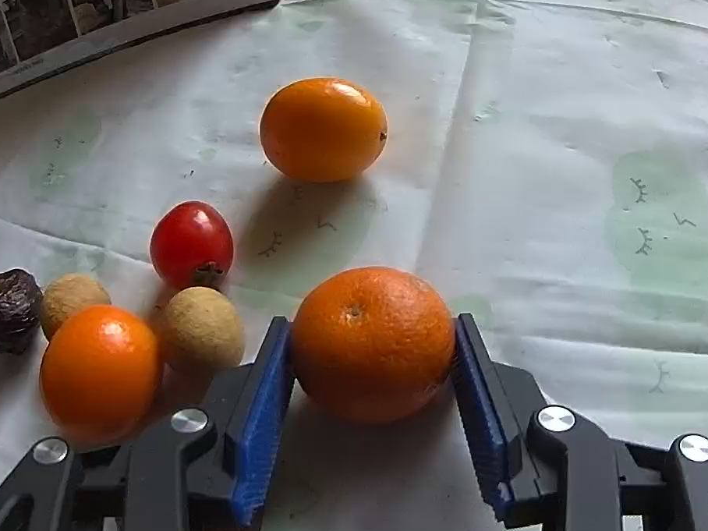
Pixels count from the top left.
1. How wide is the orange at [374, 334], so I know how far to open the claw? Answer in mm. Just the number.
37
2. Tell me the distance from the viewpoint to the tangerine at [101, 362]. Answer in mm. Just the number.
106
